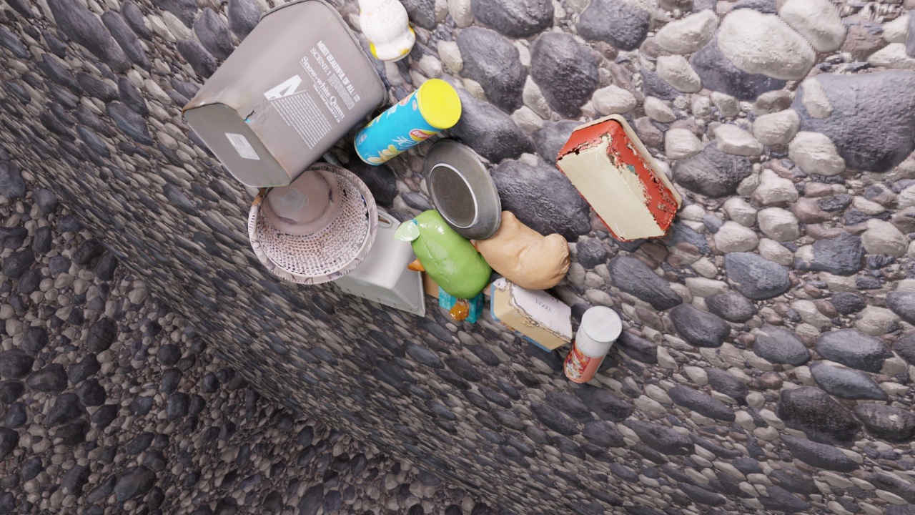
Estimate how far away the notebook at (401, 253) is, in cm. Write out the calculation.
Edges: (379, 208), (430, 297)
Physical size across the line of sight ~ 21.8 cm
Apparent size = sqrt((430 - 379)**2 + (297 - 208)**2) = 103 px
Focal length ~ 660 px
Distance = focal length * physical size / apparent size = 660 * 21.8 / 103 = 139.7 cm
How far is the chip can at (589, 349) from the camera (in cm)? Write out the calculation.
Edges: (609, 307), (572, 381)
Physical size across the line of sight ~ 15.8 cm
Apparent size = sqrt((609 - 572)**2 + (381 - 307)**2) = 83 px
Distance = focal length * physical size / apparent size = 660 * 15.8 / 83 = 125.6 cm
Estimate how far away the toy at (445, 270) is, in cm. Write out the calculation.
Edges: (402, 222), (480, 314)
Physical size across the line of sight ~ 22.7 cm
Apparent size = sqrt((480 - 402)**2 + (314 - 222)**2) = 121 px
Distance = focal length * physical size / apparent size = 660 * 22.7 / 121 = 123.8 cm
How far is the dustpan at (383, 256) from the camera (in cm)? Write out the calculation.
Edges: (351, 270), (425, 314)
Physical size across the line of sight ~ 18.2 cm
Apparent size = sqrt((425 - 351)**2 + (314 - 270)**2) = 86 px
Distance = focal length * physical size / apparent size = 660 * 18.2 / 86 = 139.7 cm
